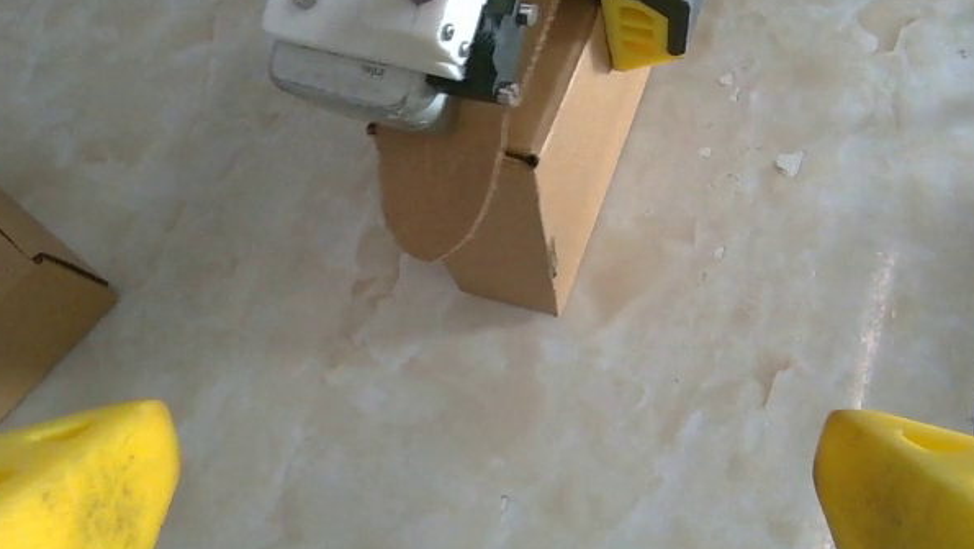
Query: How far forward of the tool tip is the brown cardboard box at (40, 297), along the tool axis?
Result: ~17.3cm.
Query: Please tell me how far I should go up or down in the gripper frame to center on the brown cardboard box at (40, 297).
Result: Down 9.4cm.
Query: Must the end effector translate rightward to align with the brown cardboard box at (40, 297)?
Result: No.
